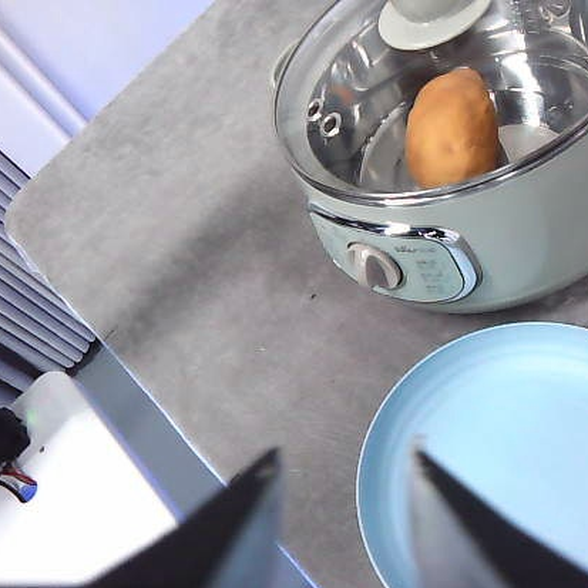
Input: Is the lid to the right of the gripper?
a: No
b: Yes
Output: b
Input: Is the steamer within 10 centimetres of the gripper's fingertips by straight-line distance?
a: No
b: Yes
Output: a
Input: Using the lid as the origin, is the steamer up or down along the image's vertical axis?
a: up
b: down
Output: b
